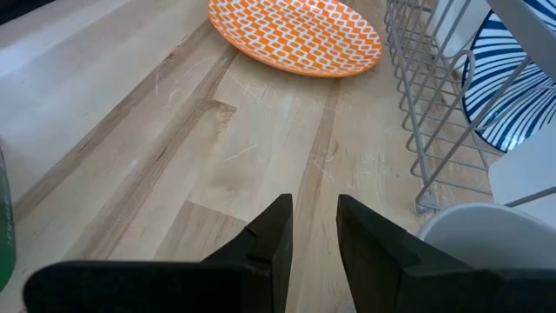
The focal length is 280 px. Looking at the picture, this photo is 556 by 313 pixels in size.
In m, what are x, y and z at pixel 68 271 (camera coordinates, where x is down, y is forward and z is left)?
(0.014, 0.035, 0.026)

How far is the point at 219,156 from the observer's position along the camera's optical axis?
219 mm

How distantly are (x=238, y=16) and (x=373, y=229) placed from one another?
0.341 m

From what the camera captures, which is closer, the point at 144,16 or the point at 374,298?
the point at 374,298

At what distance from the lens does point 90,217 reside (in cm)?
17.1

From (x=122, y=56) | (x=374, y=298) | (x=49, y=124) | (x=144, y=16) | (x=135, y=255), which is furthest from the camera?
(x=144, y=16)

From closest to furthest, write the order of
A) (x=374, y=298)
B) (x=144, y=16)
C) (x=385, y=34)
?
(x=374, y=298) < (x=144, y=16) < (x=385, y=34)

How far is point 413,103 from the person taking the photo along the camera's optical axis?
308mm

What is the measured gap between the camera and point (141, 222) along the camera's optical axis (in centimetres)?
17.6

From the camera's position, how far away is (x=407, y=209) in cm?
22.2

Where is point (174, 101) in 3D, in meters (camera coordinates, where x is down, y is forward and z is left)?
(-0.051, 0.246, 0.093)

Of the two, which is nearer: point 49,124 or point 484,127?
point 49,124

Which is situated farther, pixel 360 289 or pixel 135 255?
pixel 135 255

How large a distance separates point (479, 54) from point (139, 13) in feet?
1.191

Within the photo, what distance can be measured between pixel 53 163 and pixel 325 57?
0.277 m

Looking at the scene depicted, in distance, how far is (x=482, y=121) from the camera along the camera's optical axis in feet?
0.907

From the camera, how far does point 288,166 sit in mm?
226

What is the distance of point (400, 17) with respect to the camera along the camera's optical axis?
1.559ft

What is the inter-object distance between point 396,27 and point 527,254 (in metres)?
0.406

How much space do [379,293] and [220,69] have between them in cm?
26.6

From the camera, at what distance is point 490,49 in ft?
0.849

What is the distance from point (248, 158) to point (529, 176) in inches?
7.15

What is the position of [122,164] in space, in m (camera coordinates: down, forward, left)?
(0.004, 0.198, 0.112)
